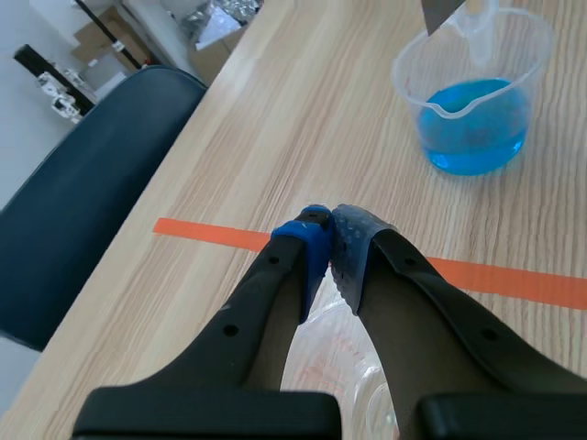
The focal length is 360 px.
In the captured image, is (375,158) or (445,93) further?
(375,158)

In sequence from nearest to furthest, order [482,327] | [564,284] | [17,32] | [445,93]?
[482,327]
[564,284]
[445,93]
[17,32]

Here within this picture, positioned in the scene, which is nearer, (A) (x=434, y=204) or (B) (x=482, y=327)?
(B) (x=482, y=327)

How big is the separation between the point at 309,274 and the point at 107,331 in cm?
34.2

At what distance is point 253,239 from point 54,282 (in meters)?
0.306

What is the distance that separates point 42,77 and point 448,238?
1.793m

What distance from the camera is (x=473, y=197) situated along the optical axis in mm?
274

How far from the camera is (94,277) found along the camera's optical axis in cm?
43.0

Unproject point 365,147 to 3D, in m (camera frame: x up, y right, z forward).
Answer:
(0.078, 0.067, 0.351)

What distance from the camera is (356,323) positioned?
10.20 inches

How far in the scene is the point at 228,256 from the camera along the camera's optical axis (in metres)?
0.352

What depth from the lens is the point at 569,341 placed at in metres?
0.202

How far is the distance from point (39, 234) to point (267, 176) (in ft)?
1.052

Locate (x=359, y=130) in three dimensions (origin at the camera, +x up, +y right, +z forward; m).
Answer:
(0.098, 0.064, 0.367)

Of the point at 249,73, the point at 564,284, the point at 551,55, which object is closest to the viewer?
the point at 564,284

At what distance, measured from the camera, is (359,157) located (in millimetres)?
348

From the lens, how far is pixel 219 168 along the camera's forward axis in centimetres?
43.8

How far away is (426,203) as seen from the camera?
289mm

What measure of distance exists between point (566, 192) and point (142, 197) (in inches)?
17.93

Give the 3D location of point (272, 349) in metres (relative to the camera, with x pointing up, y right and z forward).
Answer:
(-0.027, -0.005, 0.078)

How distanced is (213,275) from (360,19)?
1.287 feet

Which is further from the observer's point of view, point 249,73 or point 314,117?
point 249,73

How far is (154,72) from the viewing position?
21.48 inches
